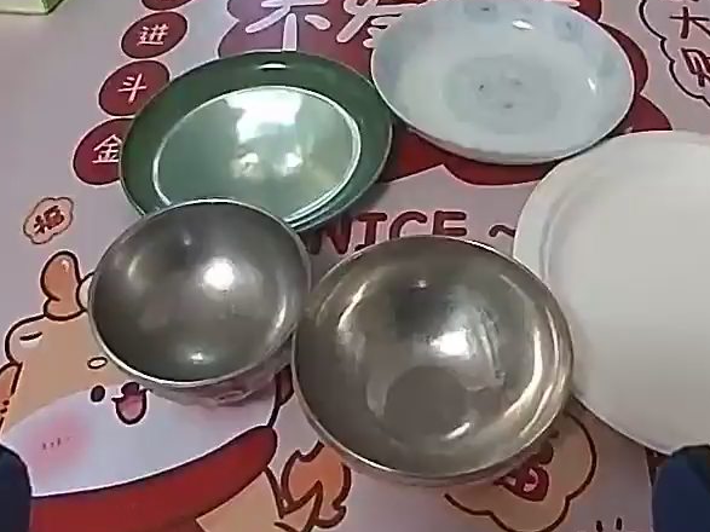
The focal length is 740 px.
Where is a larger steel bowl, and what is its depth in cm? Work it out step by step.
Position in the image: (432, 359)
Edges: (294, 348), (573, 372)
Apparent span = √((573 - 294)² + (372 - 348)²) = 280 px
Real span ≈ 12.1 cm
Depth = focal length · real span / apparent span = 740 · 12.1 / 280 = 32.0 cm
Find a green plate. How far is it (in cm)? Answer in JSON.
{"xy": [253, 137], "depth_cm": 48.8}
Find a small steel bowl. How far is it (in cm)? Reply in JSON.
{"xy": [201, 299], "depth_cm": 37.6}
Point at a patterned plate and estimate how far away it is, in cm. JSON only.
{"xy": [502, 76], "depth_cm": 50.7}
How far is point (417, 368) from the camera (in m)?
0.342
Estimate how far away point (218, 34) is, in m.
0.577
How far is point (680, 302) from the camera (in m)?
0.388
